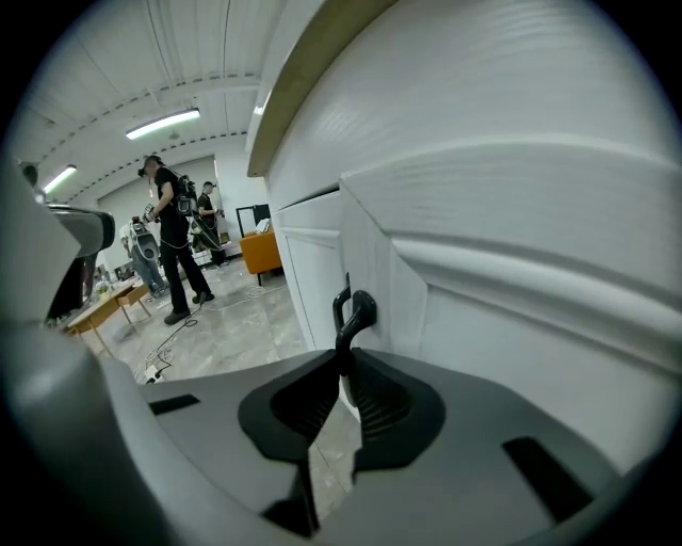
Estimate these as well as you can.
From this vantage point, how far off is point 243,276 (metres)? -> 2.140
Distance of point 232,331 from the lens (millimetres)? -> 1000
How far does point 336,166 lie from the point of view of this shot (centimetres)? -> 10.4
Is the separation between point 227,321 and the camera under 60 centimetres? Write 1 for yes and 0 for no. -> 0
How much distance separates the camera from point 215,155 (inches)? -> 104.9
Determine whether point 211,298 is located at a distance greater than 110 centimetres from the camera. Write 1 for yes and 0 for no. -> 1
